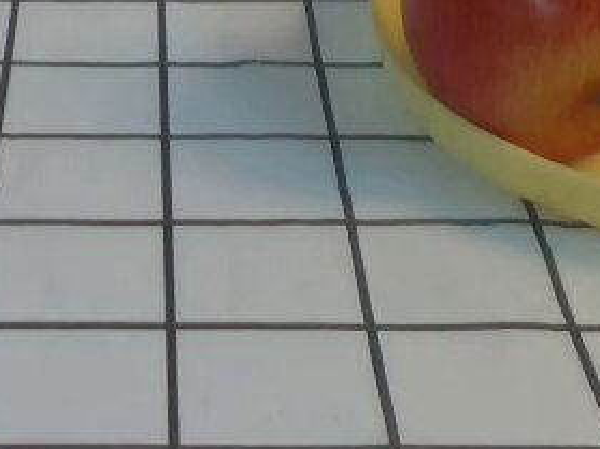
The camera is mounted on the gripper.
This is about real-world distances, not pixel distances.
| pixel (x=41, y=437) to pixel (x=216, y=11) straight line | 19.3 cm |
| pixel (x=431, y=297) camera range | 32.6 cm |
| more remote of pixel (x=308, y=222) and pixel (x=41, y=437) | pixel (x=308, y=222) |
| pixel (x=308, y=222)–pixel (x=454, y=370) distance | 6.3 cm |
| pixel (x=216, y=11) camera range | 42.9 cm |
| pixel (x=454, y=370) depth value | 30.6 cm |
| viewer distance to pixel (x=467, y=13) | 33.1 cm |
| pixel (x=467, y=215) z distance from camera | 35.3 cm |
